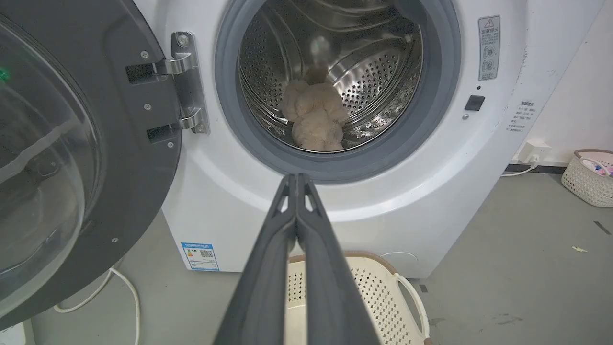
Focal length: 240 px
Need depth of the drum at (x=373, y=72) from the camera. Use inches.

26.5 inches.

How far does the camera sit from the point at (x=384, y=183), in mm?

427 millimetres.

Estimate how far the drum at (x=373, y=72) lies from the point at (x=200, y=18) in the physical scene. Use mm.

519 millimetres.

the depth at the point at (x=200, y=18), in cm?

28.4 centimetres.

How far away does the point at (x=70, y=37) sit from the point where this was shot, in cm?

20.1 centimetres.

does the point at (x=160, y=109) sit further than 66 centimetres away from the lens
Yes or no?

No.

